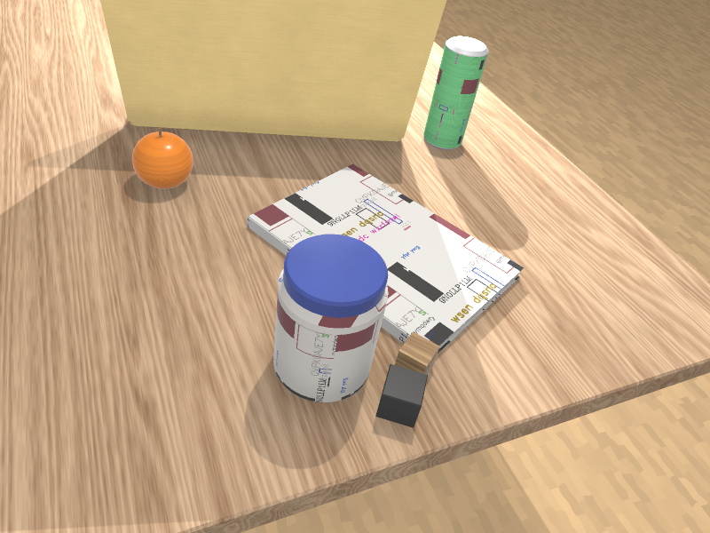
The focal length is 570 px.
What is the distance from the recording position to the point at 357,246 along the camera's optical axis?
419mm

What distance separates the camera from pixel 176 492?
38.3 centimetres

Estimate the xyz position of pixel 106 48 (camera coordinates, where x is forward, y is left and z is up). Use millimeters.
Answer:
(850, 370, 324)

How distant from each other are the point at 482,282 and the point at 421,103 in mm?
396

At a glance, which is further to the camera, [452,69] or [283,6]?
[452,69]

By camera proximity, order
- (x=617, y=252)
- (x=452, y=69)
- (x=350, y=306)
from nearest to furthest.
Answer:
1. (x=350, y=306)
2. (x=617, y=252)
3. (x=452, y=69)

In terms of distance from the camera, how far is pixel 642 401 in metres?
1.431

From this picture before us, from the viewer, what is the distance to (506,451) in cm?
127.3

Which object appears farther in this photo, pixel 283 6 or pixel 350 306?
pixel 283 6

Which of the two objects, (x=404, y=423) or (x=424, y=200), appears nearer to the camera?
(x=404, y=423)

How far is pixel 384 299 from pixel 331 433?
112mm

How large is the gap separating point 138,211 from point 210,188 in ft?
0.271

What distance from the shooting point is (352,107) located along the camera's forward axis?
704mm

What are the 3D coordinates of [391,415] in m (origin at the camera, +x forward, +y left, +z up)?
(0.440, -0.028, -0.114)

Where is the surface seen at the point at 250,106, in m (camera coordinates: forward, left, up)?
(0.691, 0.126, 0.194)

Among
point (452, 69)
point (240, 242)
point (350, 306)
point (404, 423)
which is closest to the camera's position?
point (350, 306)

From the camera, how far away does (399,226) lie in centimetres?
60.5

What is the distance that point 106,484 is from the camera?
15.01 inches

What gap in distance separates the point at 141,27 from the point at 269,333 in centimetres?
35.3

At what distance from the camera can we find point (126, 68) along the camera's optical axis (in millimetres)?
634

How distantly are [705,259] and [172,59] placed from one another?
1.885 metres

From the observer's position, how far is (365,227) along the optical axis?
1.957 ft

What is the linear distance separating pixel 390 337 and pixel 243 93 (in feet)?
1.159
